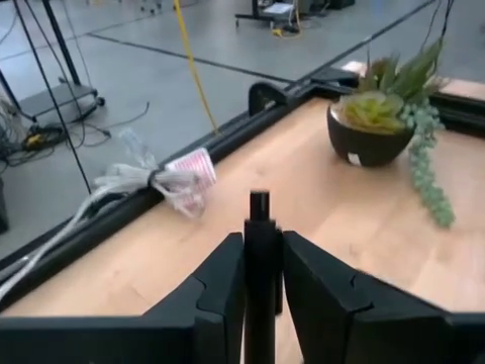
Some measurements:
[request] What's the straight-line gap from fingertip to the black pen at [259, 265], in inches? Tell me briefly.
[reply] Close to 0.3 inches.
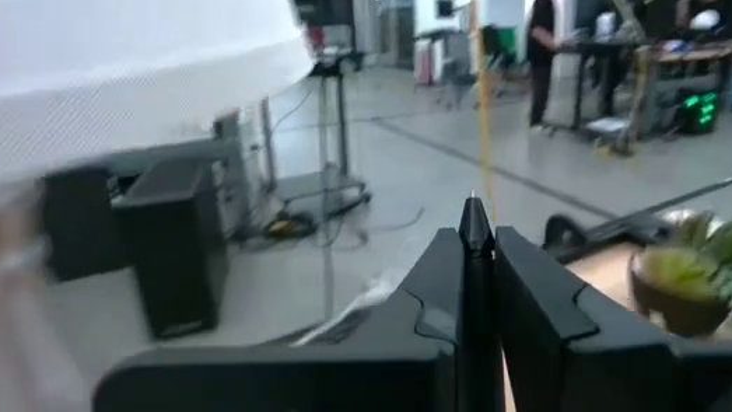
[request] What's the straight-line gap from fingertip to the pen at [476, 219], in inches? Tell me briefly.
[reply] Close to 0.3 inches.
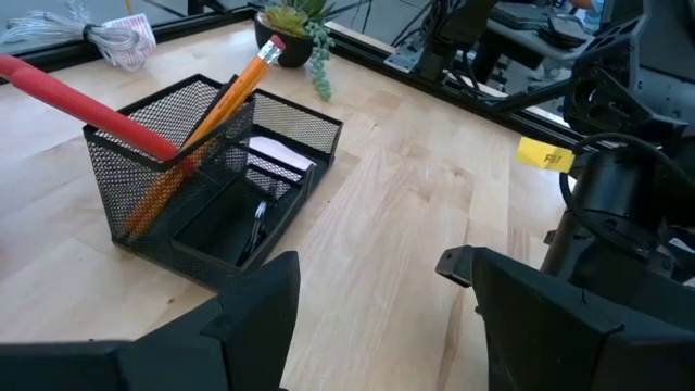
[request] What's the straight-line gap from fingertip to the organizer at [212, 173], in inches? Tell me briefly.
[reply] Close to 7.7 inches.
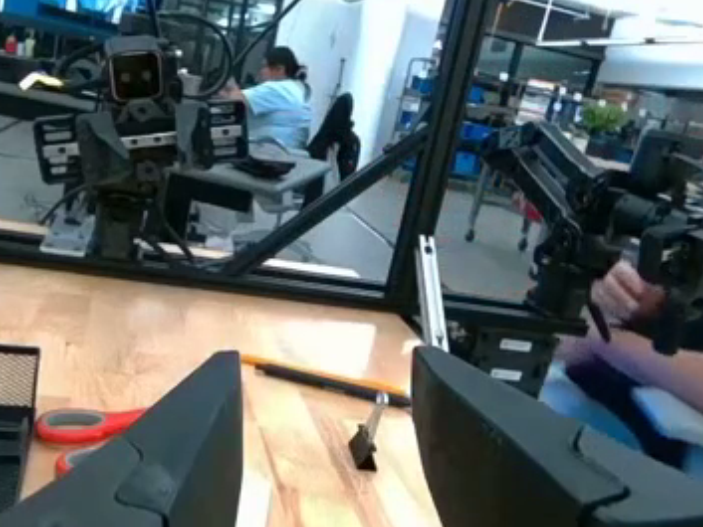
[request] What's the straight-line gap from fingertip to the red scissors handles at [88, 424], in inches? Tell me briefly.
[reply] Close to 14.5 inches.
